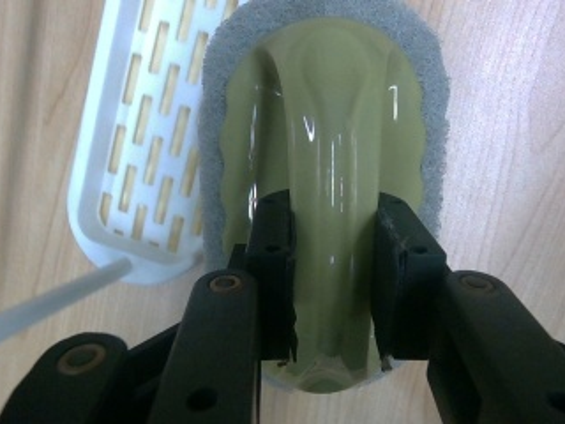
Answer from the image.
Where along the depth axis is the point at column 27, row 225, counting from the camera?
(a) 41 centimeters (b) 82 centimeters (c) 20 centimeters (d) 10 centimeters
c
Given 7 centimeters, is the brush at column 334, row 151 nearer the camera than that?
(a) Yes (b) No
b
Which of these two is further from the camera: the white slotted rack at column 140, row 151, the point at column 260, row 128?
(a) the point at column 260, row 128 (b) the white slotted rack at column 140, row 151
b
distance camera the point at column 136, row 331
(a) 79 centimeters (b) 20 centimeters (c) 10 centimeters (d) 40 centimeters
b
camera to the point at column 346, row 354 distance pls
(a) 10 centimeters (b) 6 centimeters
a
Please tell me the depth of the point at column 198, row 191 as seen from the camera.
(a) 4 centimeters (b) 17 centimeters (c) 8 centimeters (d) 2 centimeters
b
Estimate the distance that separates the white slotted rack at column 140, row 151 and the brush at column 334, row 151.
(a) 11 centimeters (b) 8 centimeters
a
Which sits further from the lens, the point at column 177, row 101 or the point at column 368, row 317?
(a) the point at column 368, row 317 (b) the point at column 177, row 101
b
